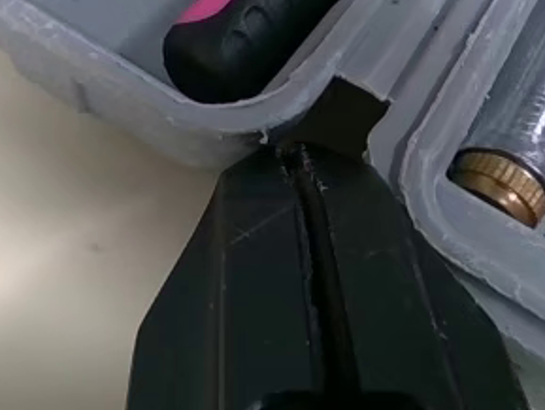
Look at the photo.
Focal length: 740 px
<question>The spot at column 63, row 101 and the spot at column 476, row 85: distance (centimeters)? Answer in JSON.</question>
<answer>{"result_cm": 5.7}</answer>
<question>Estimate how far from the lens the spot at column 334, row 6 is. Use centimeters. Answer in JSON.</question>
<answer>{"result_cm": 10.5}</answer>
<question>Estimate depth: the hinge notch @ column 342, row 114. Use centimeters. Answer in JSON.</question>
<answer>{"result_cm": 9.4}</answer>
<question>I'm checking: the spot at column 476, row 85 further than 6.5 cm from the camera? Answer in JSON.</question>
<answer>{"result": true}</answer>
